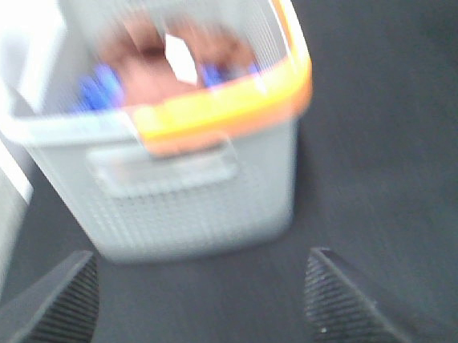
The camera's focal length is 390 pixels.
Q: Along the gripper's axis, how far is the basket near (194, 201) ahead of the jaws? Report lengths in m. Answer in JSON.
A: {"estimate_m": 0.242}
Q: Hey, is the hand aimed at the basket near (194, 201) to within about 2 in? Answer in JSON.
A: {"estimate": false}
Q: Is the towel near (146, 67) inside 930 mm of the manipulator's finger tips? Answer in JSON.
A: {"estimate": true}
